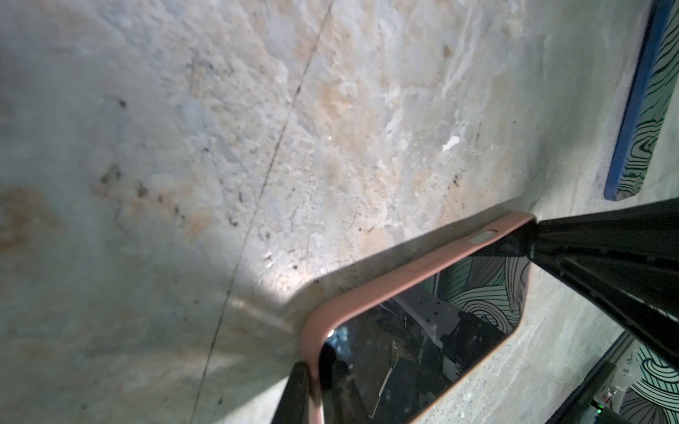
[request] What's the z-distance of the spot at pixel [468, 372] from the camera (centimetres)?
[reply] 15.5
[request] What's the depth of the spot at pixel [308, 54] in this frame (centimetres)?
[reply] 7.9
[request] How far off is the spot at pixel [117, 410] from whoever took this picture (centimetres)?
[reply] 6.8
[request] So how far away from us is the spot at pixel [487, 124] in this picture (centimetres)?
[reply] 13.6
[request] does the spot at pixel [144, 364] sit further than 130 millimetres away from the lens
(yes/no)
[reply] no
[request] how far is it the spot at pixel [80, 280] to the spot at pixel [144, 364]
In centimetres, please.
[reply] 2.7
